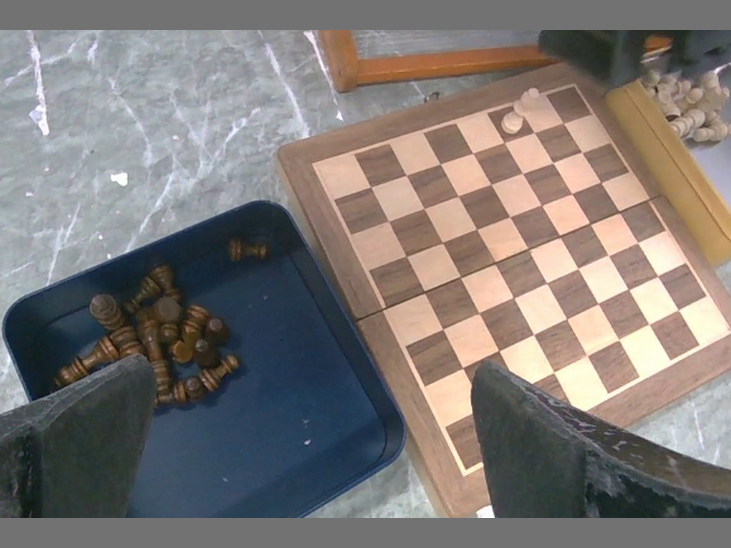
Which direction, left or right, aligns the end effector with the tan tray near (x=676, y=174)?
right
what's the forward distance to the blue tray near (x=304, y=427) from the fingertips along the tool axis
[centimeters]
9
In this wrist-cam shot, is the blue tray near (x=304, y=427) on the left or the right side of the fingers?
left
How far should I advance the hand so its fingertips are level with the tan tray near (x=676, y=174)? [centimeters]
28
